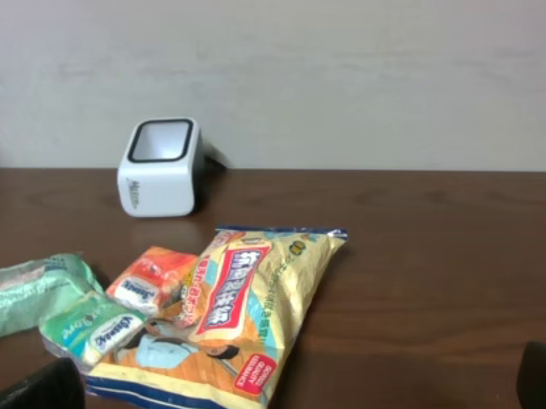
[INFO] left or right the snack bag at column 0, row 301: Left
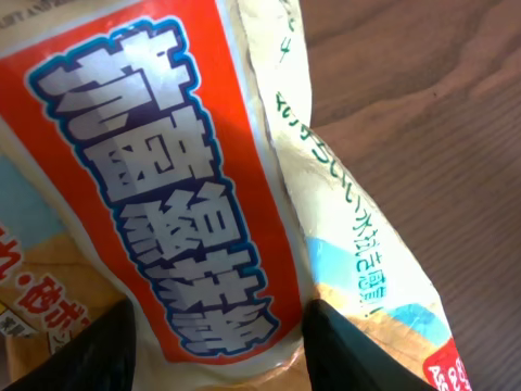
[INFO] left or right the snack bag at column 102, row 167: Left
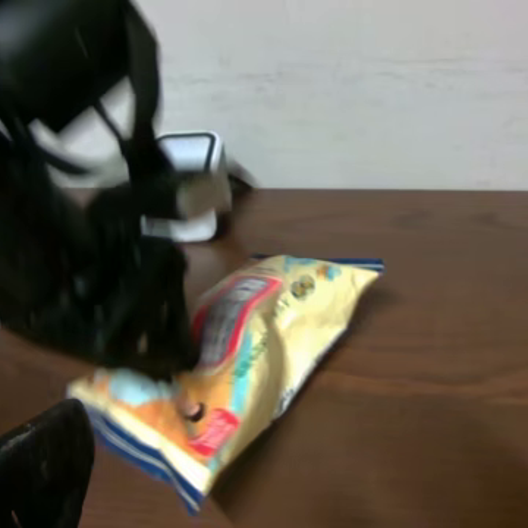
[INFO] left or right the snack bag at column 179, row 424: Left
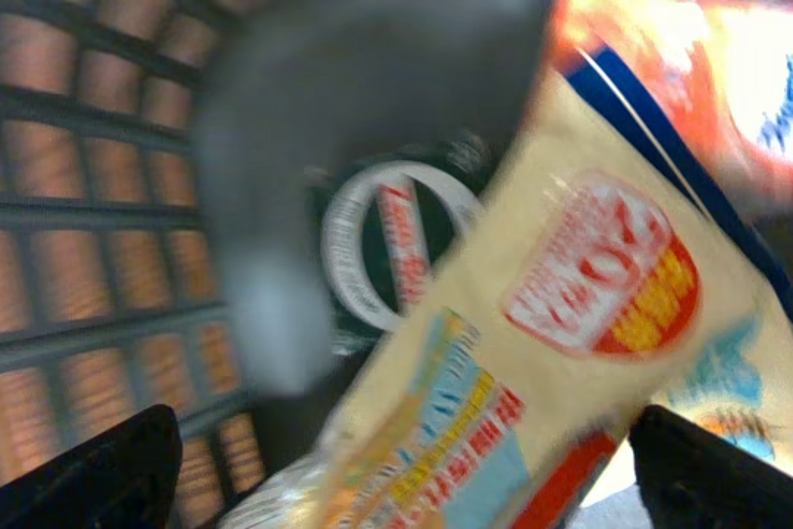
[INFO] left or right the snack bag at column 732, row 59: Right
